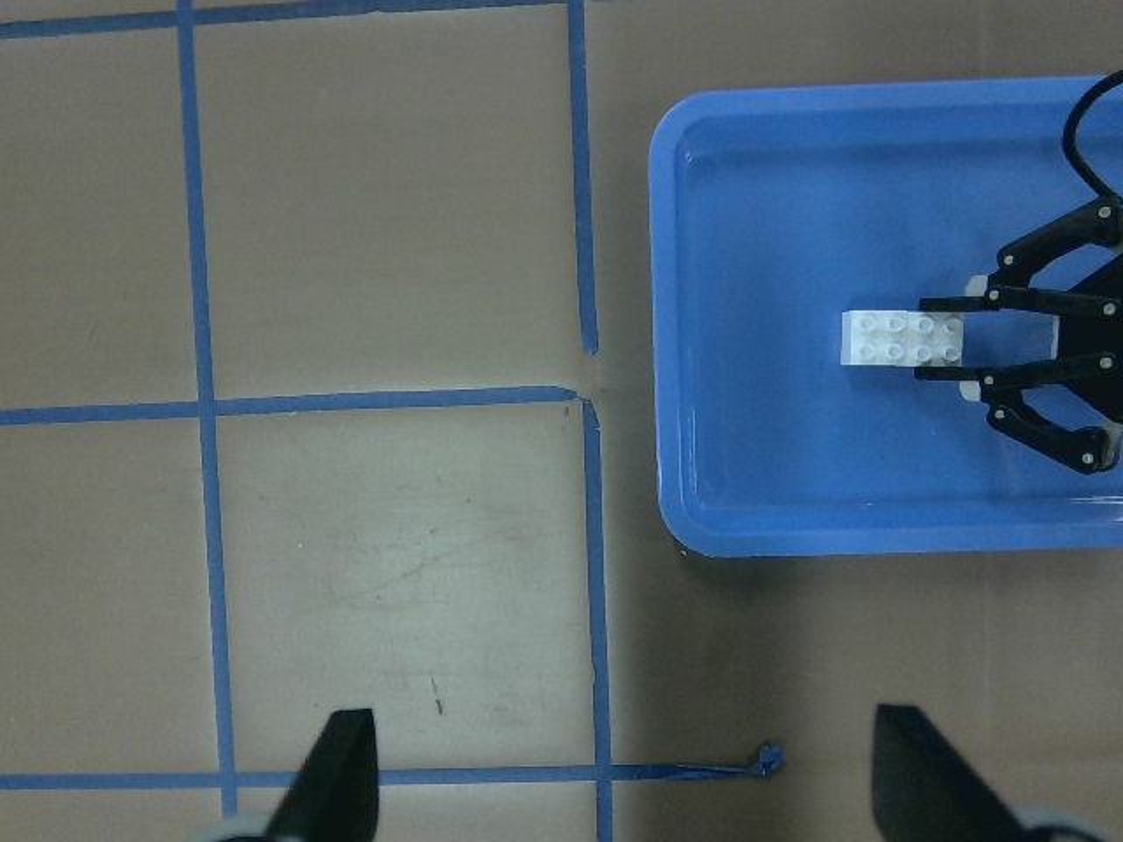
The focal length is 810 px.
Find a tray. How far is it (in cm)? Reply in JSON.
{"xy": [809, 202], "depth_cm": 48.9}
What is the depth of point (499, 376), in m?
0.50
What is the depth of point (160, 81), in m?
0.51
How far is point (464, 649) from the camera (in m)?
0.51
